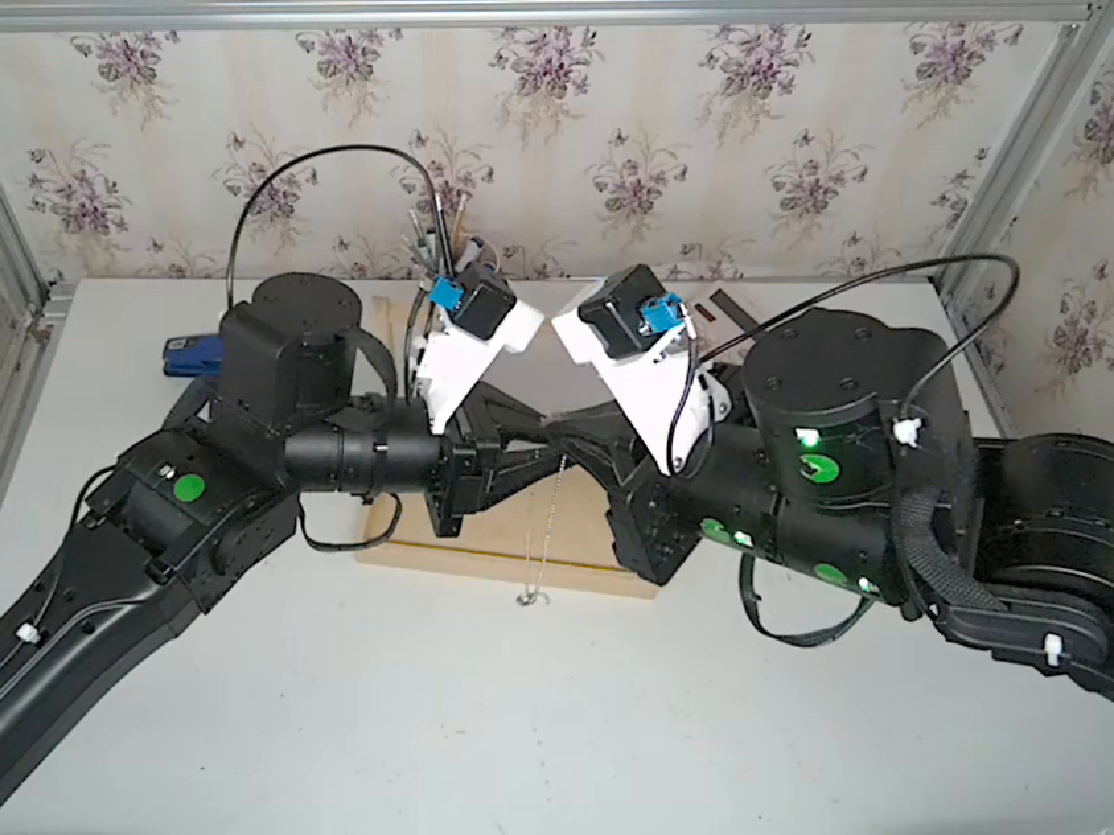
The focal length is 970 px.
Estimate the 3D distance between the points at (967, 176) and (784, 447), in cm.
97.3
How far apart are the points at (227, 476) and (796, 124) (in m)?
0.866
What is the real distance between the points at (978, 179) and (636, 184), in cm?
41.1
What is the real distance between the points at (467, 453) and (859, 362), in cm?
23.0
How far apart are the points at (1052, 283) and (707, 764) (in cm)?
67.0
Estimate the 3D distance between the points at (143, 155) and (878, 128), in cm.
84.6
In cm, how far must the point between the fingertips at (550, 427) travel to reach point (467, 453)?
5.2
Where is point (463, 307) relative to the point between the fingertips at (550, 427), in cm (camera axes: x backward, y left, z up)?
2.0, 4.9, 6.6
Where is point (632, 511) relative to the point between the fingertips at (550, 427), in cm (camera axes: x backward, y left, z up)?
10.3, -2.8, -3.3
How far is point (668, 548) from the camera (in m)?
0.466
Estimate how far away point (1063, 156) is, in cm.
106.6
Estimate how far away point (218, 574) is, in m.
0.478
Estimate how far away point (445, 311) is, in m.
0.536
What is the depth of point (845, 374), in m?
0.347
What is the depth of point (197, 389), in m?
0.520
